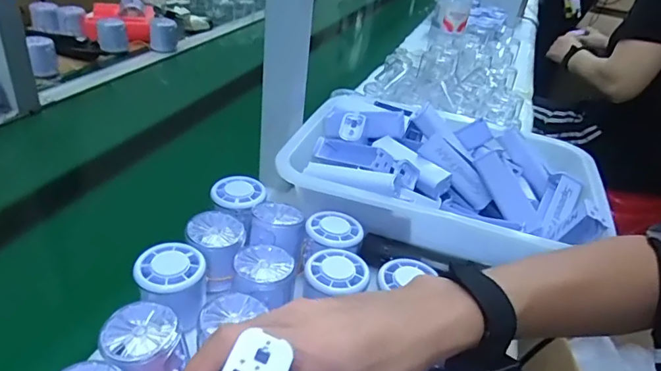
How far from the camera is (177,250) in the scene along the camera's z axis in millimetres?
430

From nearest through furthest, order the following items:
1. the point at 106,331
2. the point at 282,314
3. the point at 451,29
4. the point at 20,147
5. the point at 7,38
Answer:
1. the point at 282,314
2. the point at 106,331
3. the point at 7,38
4. the point at 20,147
5. the point at 451,29

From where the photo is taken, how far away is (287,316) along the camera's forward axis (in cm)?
27.1

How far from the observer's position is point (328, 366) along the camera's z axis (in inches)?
10.26

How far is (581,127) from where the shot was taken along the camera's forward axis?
122.6 centimetres

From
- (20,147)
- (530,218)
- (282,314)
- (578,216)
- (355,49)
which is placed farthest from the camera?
(355,49)

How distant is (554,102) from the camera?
131.9 centimetres

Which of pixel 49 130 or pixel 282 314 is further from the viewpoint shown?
pixel 49 130

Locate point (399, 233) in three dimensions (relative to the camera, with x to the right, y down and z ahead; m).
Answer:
(0.074, 0.051, 0.521)

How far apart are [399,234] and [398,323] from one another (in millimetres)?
235

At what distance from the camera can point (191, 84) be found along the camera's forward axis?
3.665 ft

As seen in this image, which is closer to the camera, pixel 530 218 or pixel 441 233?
pixel 441 233

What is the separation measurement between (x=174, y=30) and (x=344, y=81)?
1341 mm

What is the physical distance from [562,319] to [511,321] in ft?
0.210

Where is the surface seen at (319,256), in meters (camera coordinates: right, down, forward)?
(-0.010, 0.064, 0.447)

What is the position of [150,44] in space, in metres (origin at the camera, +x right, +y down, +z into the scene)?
(-0.372, -0.292, 1.015)

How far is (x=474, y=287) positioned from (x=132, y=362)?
23.9cm

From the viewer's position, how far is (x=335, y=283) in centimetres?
42.0

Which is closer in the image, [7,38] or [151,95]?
[7,38]

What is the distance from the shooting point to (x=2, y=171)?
0.753 m

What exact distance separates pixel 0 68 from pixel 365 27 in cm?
156.5

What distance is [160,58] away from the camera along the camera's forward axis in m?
1.006

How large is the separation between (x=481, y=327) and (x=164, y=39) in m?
0.918
